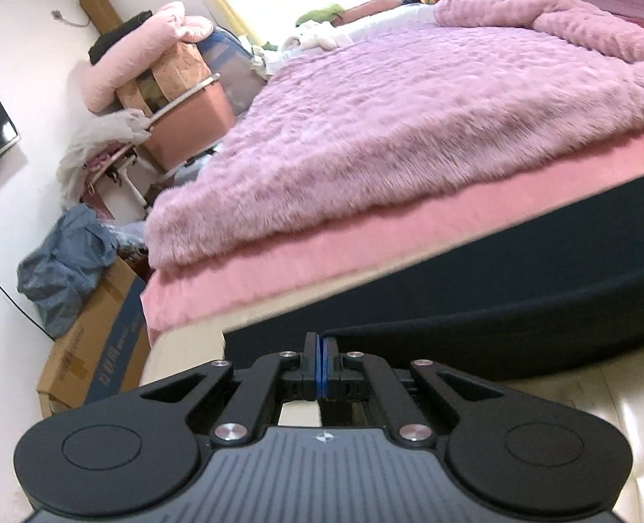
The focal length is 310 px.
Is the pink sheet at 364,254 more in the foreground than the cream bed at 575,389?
No.
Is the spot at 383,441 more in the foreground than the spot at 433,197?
Yes.
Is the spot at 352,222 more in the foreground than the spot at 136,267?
Yes.
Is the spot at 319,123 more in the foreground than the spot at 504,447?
No.
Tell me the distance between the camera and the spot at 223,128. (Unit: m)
1.663 metres.
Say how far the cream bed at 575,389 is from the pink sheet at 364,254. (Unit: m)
0.312 metres.
